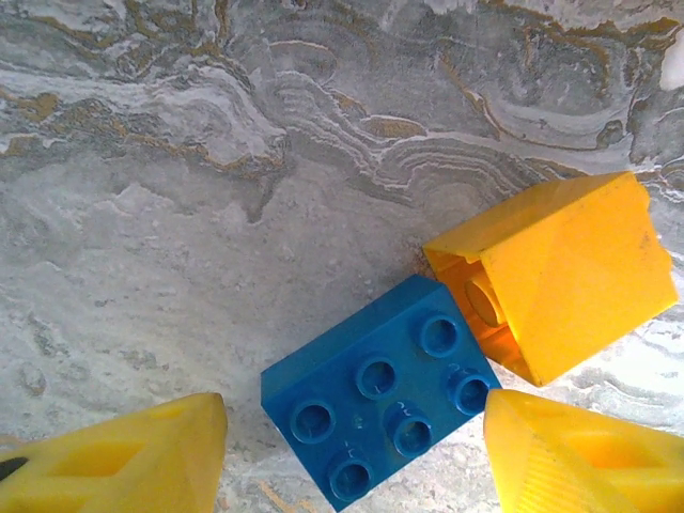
Looking from the bottom of the picture upward, is the blue lego at (400, 374) seen earlier than the yellow-orange lego at (557, 271)?
Answer: Yes
If the yellow-orange lego at (557, 271) and the blue lego at (400, 374) were packed in a box in reverse order from how the photo shows them, which side would the yellow-orange lego at (557, 271) be on, left or right?
Answer: Left
Suppose a sheet of paper hides the photo's right half. Would most of the yellow-orange lego at (557, 271) be hidden?
Answer: Yes
